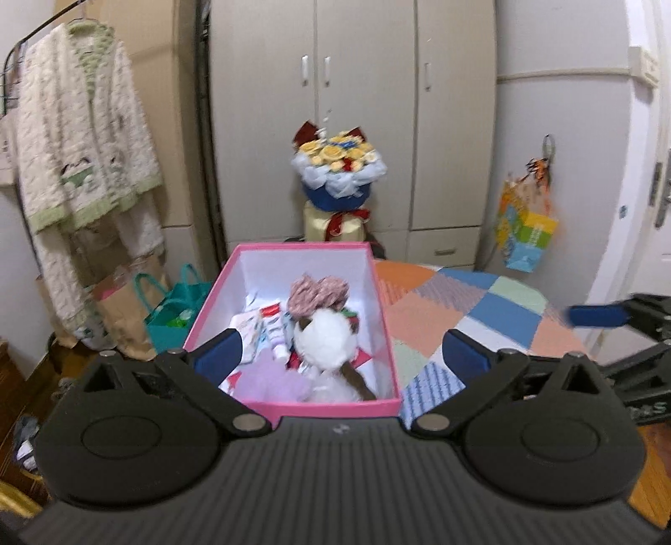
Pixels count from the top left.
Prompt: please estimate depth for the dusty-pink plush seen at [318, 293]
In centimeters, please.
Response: Roughly 38.0 cm

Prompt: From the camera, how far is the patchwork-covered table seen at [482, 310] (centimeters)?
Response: Roughly 50.3 cm

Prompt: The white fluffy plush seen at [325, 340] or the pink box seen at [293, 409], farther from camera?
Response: The white fluffy plush

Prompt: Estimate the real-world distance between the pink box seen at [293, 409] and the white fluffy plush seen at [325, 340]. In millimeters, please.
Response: Roughly 134 mm

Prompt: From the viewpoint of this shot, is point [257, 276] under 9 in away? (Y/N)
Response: N

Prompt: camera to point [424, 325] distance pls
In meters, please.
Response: Roughly 0.475 m

